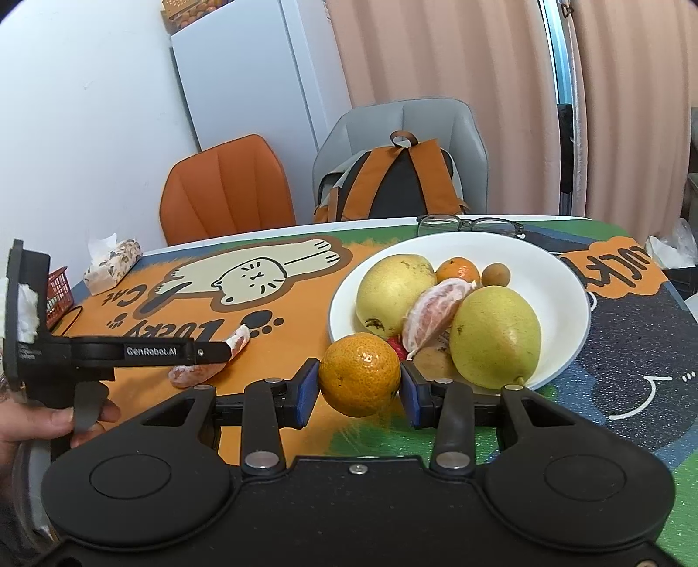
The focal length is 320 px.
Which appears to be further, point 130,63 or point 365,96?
point 365,96

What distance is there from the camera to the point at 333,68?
1085 millimetres

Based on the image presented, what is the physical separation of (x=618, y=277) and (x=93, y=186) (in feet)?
3.904

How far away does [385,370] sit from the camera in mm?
120

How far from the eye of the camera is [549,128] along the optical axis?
1147 mm

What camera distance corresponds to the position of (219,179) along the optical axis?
1.030 m

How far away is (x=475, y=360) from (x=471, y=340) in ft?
0.038

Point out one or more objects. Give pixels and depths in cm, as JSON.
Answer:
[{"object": "whole mandarin", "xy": [360, 375], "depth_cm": 11.8}, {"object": "tissue pack", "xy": [114, 262], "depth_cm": 52.5}, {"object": "white bowl", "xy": [563, 279], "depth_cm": 23.3}, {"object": "backpack", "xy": [393, 183], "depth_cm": 68.9}]

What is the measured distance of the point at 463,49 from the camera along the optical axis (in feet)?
3.495

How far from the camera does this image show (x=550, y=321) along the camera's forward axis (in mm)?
224

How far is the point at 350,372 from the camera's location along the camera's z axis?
4.67 inches

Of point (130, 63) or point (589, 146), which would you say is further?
point (589, 146)

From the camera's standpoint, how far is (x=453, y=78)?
115.9cm

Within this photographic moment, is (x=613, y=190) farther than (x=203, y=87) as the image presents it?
Yes

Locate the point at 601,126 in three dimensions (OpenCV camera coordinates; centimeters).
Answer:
(110.1, -72.9, 102.9)

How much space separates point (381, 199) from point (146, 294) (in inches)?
19.87

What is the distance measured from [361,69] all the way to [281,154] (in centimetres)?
61.0

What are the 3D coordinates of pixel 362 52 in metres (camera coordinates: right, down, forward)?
(0.019, -1.055, 1.181)
